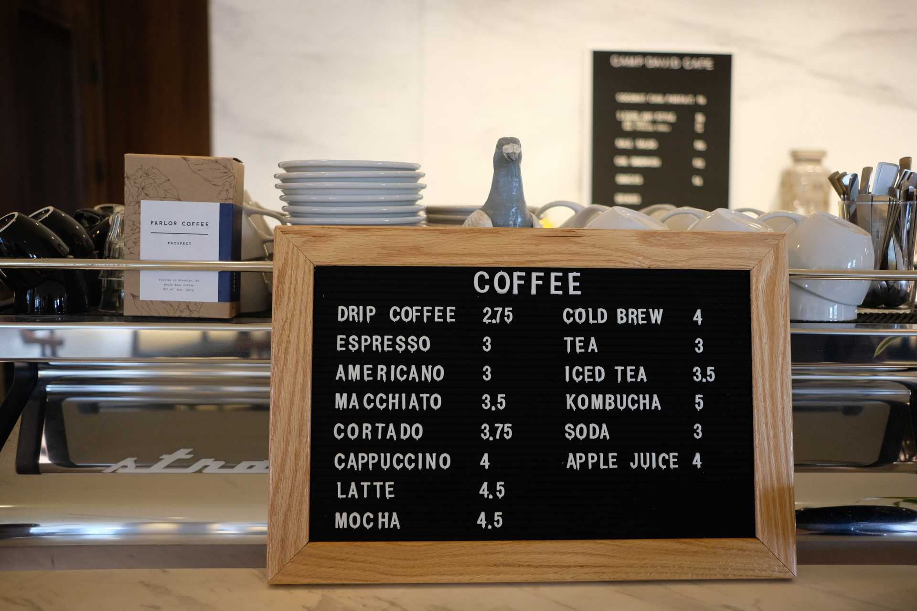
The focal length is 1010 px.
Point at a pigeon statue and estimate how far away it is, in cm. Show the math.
Pixel: (504, 192)
Edges: (501, 226), (512, 137)
Size in the image = √((512 − 501)² + (226 − 137)²) = 90 px
Actual size ≈ 9.1 cm
Distance = focal length × actual size ÷ size in the image = 1010 × 9.1 ÷ 90 = 102.1 cm
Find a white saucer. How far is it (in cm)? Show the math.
Pixel: (349, 177)
Edges: (274, 177), (424, 175)
Size in the image = √((424 − 274)² + (177 − 175)²) = 150 px
Actual size ≈ 14.9 cm
Distance = focal length × actual size ÷ size in the image = 1010 × 14.9 ÷ 150 = 100.3 cm
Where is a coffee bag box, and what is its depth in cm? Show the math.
Pixel: (183, 232)
Edges: (181, 316), (183, 157)
Size in the image = √((183 − 181)² + (316 − 157)²) = 159 px
Actual size ≈ 15.6 cm
Distance = focal length × actual size ÷ size in the image = 1010 × 15.6 ÷ 159 = 99.1 cm
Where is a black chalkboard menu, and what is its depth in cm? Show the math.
Pixel: (528, 402)
Edges: (312, 402), (748, 406)
Size in the image = √((748 − 312)² + (406 − 402)²) = 436 px
Actual size ≈ 38.9 cm
Distance = focal length × actual size ÷ size in the image = 1010 × 38.9 ÷ 436 = 90.1 cm
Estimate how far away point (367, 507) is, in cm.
88.3
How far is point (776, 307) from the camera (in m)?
0.913
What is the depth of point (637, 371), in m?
0.912
